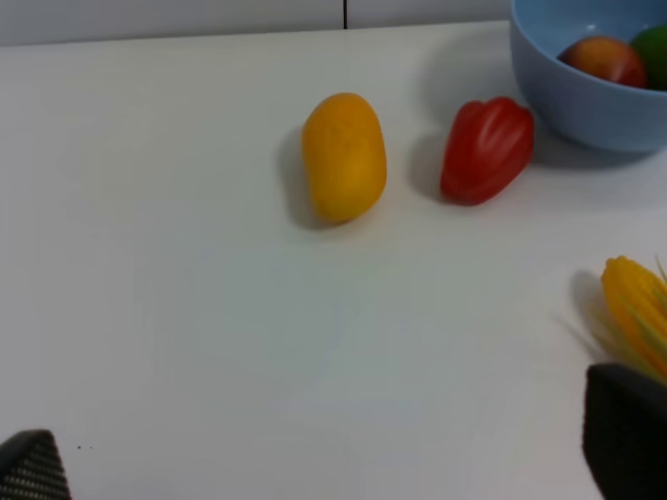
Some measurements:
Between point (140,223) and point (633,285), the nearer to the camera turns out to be point (633,285).
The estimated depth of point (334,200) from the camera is 16 inches.
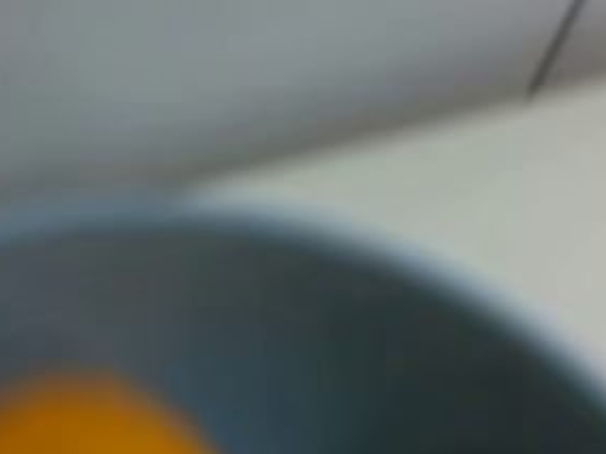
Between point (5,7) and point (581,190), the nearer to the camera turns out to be point (5,7).
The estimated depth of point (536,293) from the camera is 16 inches.
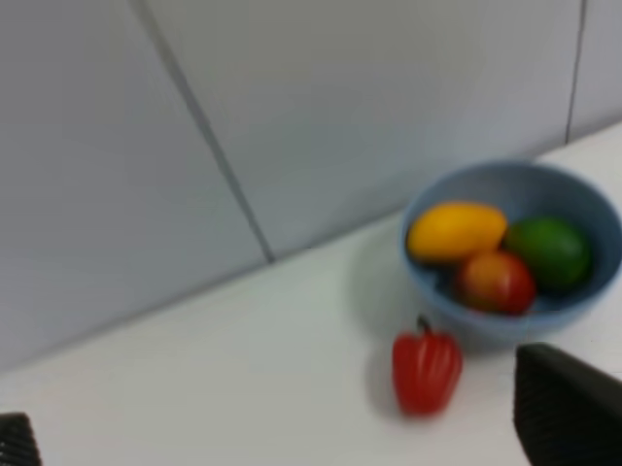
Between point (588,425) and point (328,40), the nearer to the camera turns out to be point (588,425).
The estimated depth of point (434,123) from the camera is 22 inches.
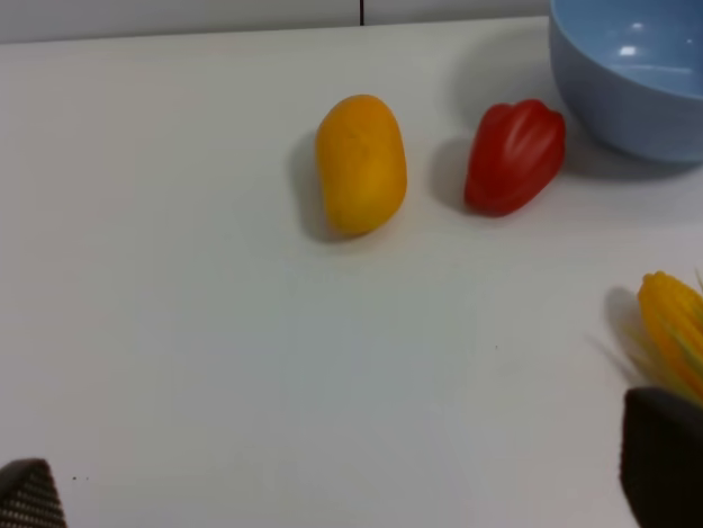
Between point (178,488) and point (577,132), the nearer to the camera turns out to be point (178,488).
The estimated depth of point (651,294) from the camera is 14 inches.
